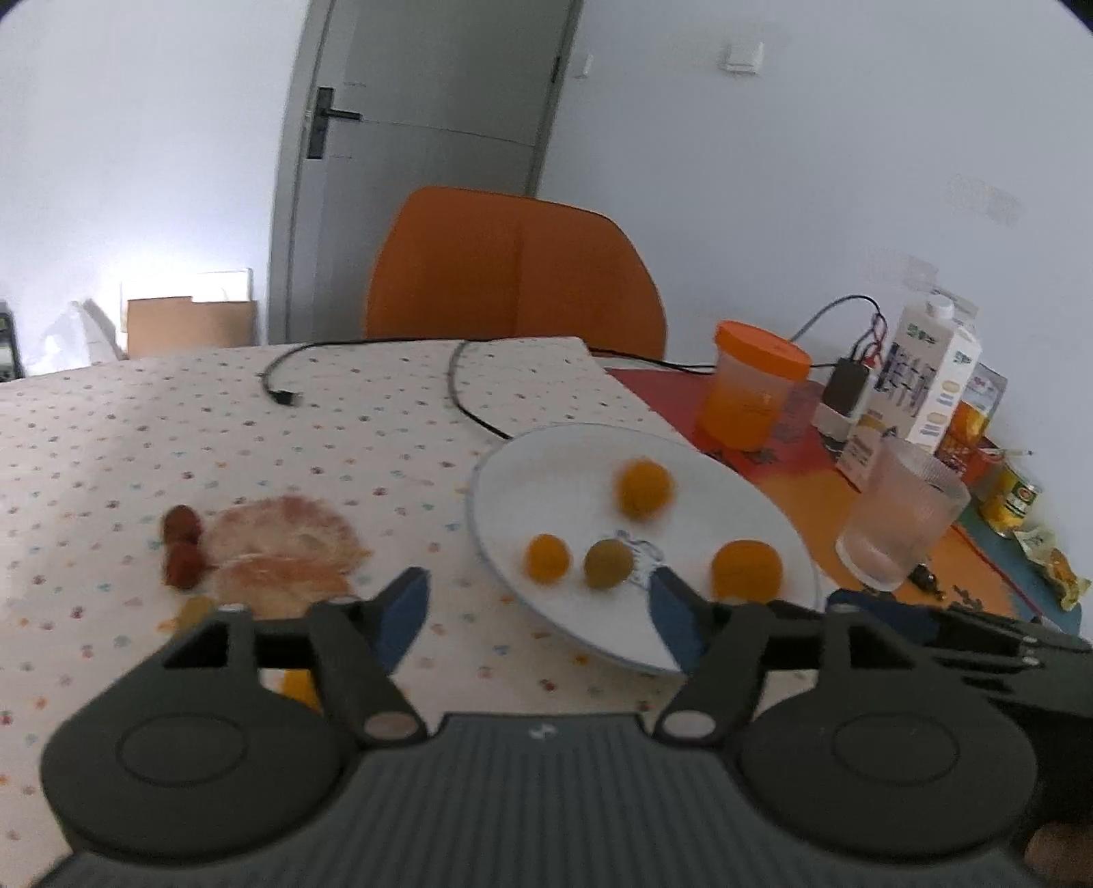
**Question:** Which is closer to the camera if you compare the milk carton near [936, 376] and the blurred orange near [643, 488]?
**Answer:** the blurred orange

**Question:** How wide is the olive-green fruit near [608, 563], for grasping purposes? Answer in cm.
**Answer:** 2.7 centimeters

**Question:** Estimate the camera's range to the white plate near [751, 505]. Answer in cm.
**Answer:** 32.5 centimeters

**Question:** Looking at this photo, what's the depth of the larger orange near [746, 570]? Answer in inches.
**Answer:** 10.3 inches

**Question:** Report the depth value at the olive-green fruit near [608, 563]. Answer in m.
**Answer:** 0.260 meters

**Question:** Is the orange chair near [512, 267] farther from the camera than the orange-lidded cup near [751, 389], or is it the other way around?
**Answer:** the orange chair

